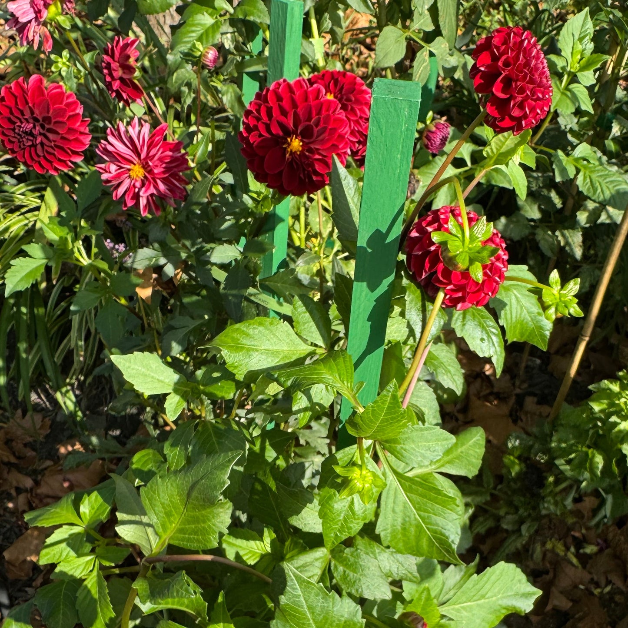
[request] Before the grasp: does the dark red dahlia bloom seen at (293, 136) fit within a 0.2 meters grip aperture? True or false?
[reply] True.
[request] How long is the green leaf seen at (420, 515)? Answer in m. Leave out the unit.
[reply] 0.113
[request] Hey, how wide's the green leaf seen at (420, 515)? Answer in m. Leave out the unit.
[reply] 0.077
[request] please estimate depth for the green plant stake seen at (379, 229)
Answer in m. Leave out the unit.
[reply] 0.814
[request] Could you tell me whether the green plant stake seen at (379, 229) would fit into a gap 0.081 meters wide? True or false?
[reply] True.
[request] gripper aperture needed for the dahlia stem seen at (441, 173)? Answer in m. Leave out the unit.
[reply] 0.006
